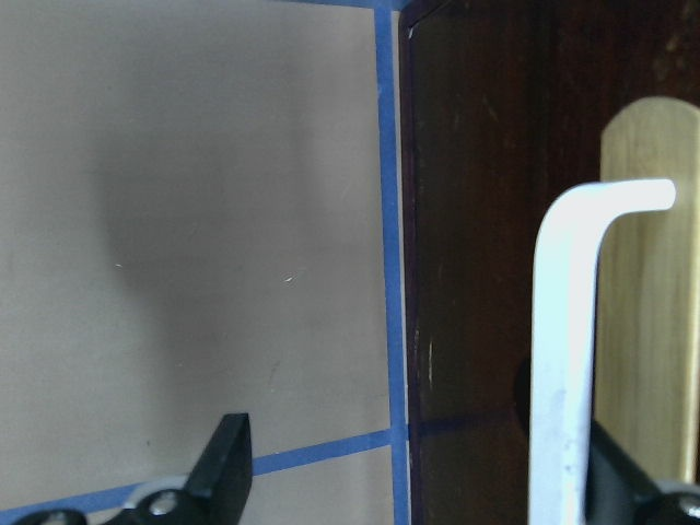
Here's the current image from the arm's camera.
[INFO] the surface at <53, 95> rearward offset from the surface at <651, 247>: 0.083 m
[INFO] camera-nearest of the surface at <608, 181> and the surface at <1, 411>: the surface at <608, 181>
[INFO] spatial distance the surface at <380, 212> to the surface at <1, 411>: 0.202 m
